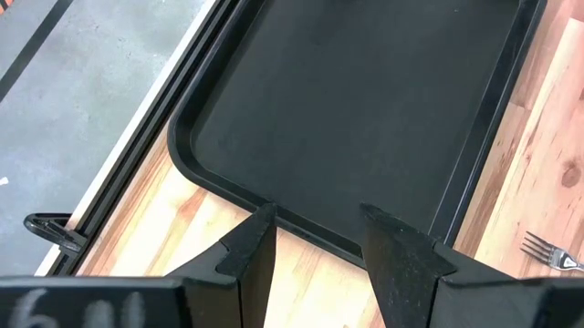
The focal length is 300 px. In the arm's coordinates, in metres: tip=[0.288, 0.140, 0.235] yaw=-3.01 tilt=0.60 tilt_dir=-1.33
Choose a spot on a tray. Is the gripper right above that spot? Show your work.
Tray: pixel (341, 105)
Going straight down, the gripper lands at: (319, 232)
Gap right in the picture ≈ 0.032 m
Gap up in the picture ≈ 0.158 m
Picture right, in the arm's axes = (cos(yaw), sin(yaw)) = (cos(-3.01), sin(-3.01)) = (-0.991, -0.131)
Picture up, in the arm's axes = (-sin(yaw), cos(yaw)) = (0.131, -0.991)
Move = gap right * picture right + gap up * picture up = 0.032 * (-0.991, -0.131) + 0.158 * (0.131, -0.991) = (-0.011, -0.161) m
Goal = tip + move = (0.288, 0.140) + (-0.011, -0.161) = (0.277, -0.021) m
Length of the move = sqrt((-0.011)^2 + (-0.161)^2) = 0.161 m
Lined up (within 0.02 m)? 0.161 >= 0.02, so no
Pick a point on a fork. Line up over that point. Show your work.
Fork: pixel (540, 250)
Going straight down, the gripper lands at: (319, 232)
Gap right in the picture ≈ 0.249 m
Gap up in the picture ≈ -0.022 m
Picture right, in the arm's axes = (cos(yaw), sin(yaw)) = (cos(-3.01), sin(-3.01)) = (-0.991, -0.131)
Picture up, in the arm's axes = (-sin(yaw), cos(yaw)) = (0.131, -0.991)
Move = gap right * picture right + gap up * picture up = 0.249 * (-0.991, -0.131) + (-0.022) * (0.131, -0.991) = (-0.250, -0.011) m
Goal = tip + move = (0.288, 0.140) + (-0.250, -0.011) = (0.038, 0.129) m
Length of the move = sqrt((-0.250)^2 + (-0.011)^2) = 0.250 m
Lined up to begin with (within 0.02 m)? 0.250 >= 0.02, so no
